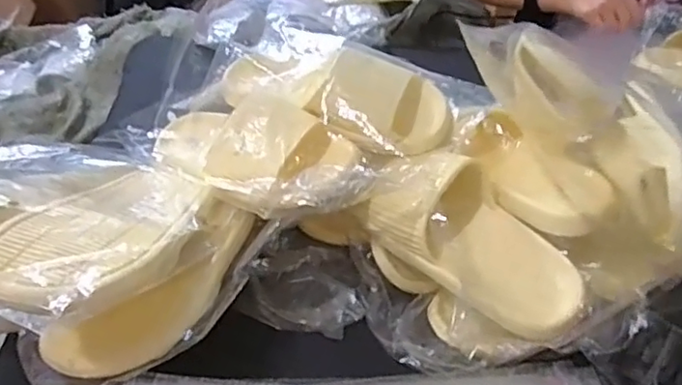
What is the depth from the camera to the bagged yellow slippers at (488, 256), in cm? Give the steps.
Edges: (387, 169), (546, 338)
Actual size across the view ~ 21.4 cm
Size in the image = sqrt((546 - 387)**2 + (338 - 169)**2) = 232 px
Focal length ~ 610 px
Depth = focal length * actual size / size in the image = 610 * 21.4 / 232 = 56.3 cm
